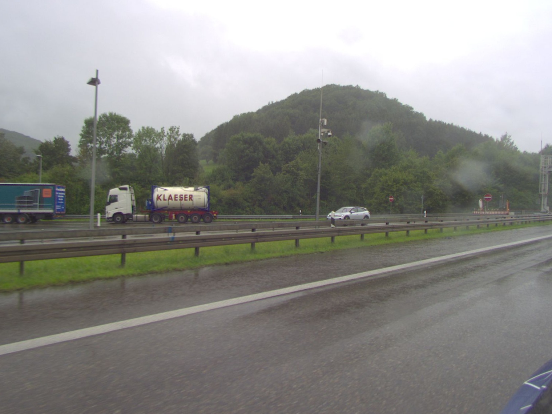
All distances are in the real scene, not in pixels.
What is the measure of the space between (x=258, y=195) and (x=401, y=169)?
2973 centimetres

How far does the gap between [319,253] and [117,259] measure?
607 centimetres

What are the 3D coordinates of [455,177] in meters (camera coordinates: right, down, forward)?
(28.19, -4.48, 59.59)

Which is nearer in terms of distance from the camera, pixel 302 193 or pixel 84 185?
pixel 84 185

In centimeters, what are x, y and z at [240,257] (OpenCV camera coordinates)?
(-95, 129, 953)

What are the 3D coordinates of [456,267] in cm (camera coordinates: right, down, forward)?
(432, 141, 908)

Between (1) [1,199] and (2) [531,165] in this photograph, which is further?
(2) [531,165]

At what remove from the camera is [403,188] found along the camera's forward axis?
55218mm

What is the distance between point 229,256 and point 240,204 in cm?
6531

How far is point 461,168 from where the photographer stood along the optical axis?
60137 mm

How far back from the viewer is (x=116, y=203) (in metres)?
35.8

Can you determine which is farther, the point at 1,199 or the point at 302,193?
the point at 302,193

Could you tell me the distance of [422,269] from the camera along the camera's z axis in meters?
8.85

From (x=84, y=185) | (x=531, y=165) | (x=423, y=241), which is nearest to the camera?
(x=423, y=241)

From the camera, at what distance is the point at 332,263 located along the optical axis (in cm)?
946

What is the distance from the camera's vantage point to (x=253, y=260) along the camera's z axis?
9721mm

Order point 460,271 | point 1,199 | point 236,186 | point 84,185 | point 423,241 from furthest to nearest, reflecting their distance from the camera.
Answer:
1. point 236,186
2. point 84,185
3. point 1,199
4. point 423,241
5. point 460,271

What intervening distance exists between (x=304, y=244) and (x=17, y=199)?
34.5m

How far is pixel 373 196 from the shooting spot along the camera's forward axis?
6233cm

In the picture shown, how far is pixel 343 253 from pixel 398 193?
4721cm

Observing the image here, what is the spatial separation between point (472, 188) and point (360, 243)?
2107 inches

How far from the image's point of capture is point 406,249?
41.5 feet

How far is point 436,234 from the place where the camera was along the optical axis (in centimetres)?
1833
